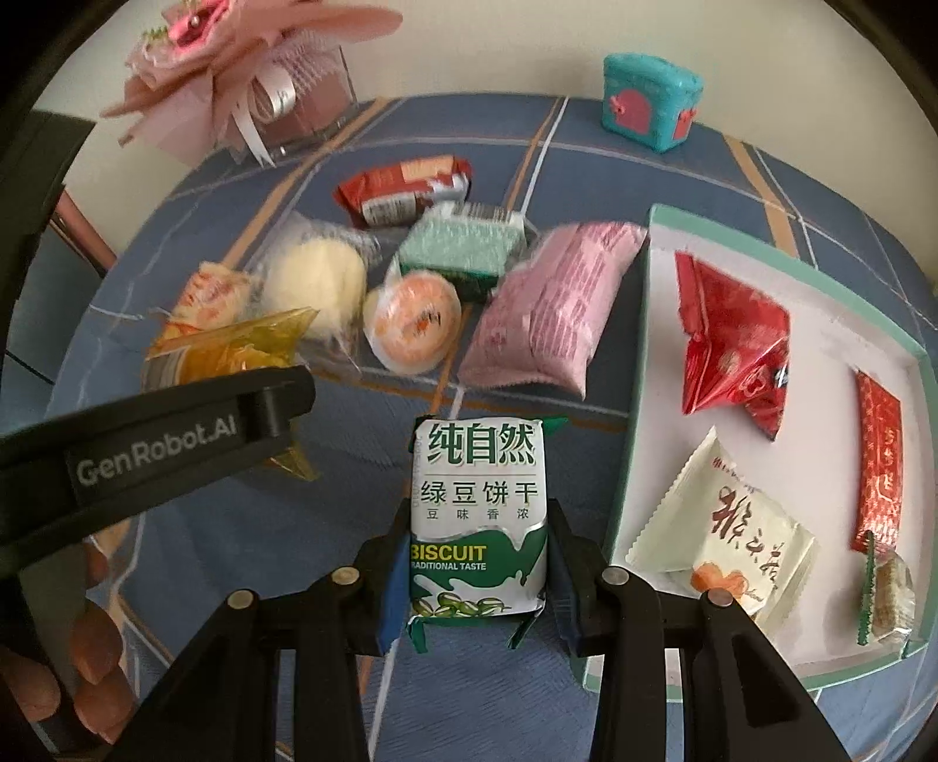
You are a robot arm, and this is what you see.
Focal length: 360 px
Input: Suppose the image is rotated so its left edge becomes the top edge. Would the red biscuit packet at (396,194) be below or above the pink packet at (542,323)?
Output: above
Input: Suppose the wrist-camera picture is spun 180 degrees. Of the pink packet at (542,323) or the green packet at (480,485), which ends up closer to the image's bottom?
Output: the pink packet
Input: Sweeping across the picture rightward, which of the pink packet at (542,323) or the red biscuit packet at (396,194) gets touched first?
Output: the red biscuit packet
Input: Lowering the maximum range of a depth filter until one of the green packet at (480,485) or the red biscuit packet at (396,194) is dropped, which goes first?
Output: the red biscuit packet
